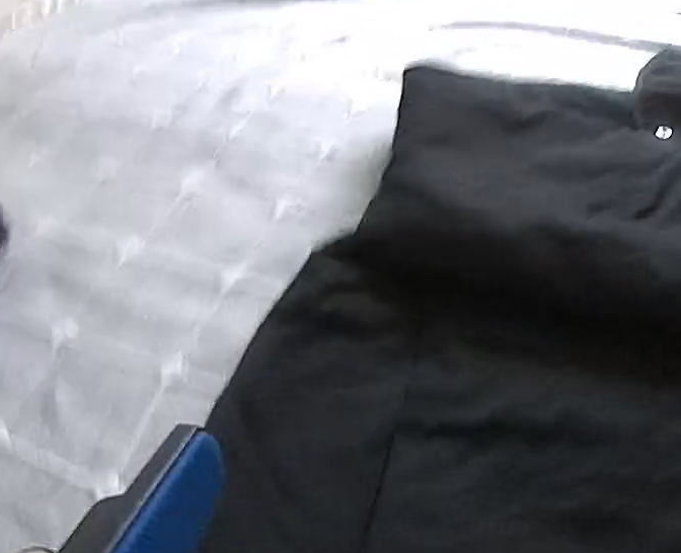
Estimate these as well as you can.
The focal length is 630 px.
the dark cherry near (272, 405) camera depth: no dark cherry visible
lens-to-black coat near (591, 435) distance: 24.6cm
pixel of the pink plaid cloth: not in this picture
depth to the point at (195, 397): 28.8cm
